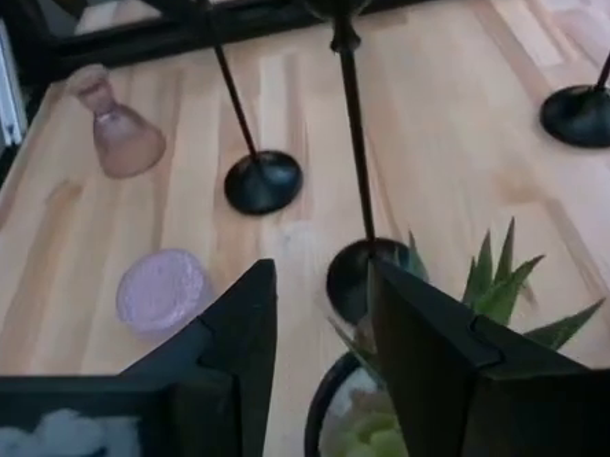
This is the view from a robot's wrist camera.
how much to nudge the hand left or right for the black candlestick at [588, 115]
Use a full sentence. The left/right gap between the gripper fingers and the black candlestick at [588, 115] measures 22.0 centimetres to the right.
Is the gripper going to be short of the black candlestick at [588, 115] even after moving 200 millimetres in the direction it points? yes
